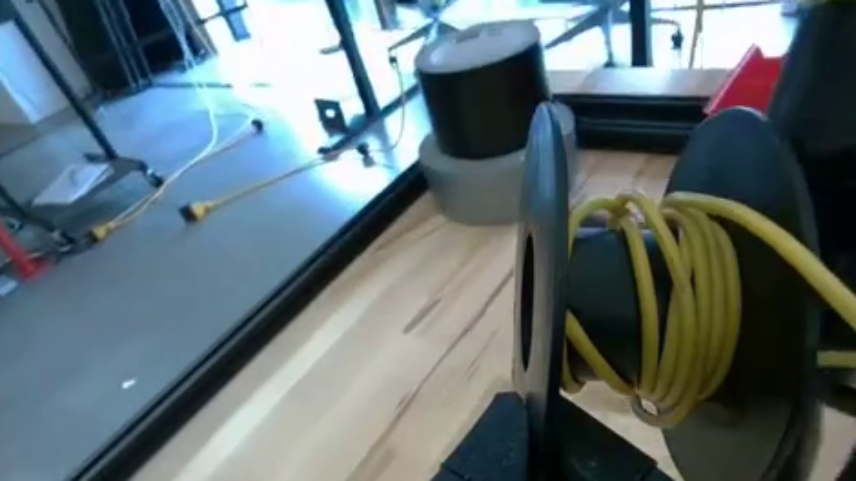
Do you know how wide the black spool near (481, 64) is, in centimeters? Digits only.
9.5

